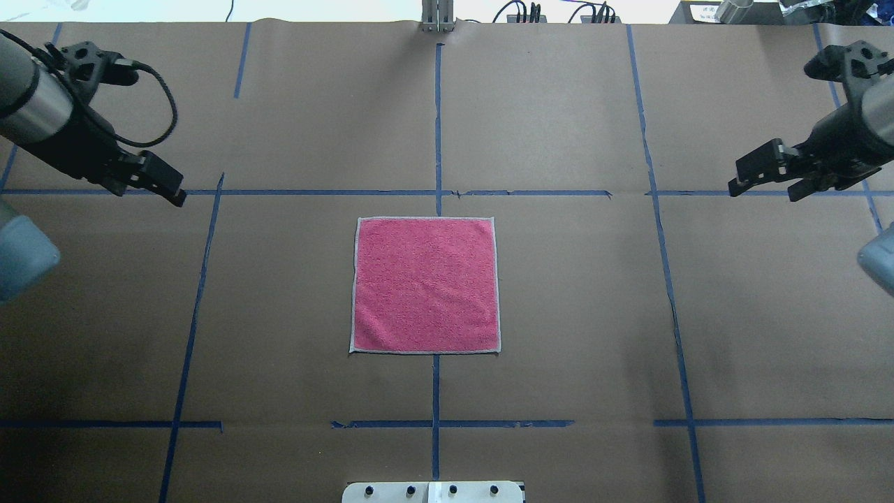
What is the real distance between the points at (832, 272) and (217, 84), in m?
1.199
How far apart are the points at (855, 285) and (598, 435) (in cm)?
53.4
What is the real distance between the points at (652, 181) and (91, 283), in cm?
100.6
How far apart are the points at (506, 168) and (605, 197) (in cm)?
19.1
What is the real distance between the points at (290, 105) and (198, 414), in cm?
58.6
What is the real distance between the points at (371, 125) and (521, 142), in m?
0.292
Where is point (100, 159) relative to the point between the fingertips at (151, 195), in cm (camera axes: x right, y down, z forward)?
2.0, -2.4, -12.4
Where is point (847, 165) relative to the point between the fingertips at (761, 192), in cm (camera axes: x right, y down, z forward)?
0.5, -1.2, -13.4
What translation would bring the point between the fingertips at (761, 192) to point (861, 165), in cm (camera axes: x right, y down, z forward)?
1.3, -1.0, -14.2
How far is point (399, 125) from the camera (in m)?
0.946
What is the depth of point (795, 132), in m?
0.944
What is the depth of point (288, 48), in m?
1.016
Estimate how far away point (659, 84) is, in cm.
98.6
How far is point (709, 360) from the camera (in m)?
0.792
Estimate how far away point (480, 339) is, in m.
0.800
